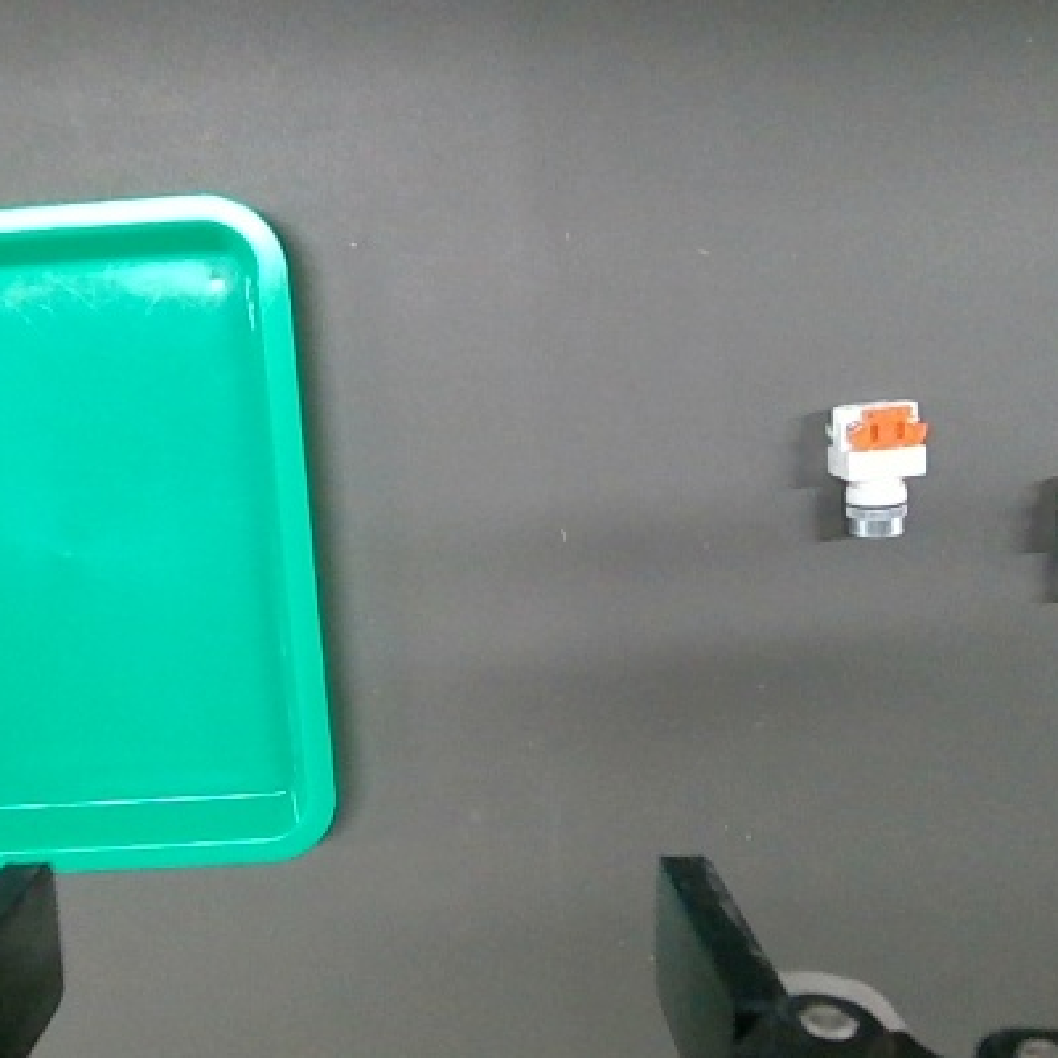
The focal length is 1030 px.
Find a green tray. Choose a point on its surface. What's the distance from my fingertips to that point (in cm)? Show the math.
Where the fingertips would meet: at (361, 928), depth ~ 16.4 cm
Green tray: at (27, 411), depth ~ 51.0 cm
Ahead = object depth - fingertip depth = 51.0 - 16.4 = 34.6 cm
Right of the fingertips ~ -18.8 cm
Down from the fingertips ~ -12.7 cm
Straight-line distance = sqrt(ahead**2 + right**2 + down**2) = sqrt(34.6**2 + (-18.8)**2 + (-12.7)**2) = 41.4 cm
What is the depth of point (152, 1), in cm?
47.0
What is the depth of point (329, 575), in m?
0.527
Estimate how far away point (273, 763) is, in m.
0.549
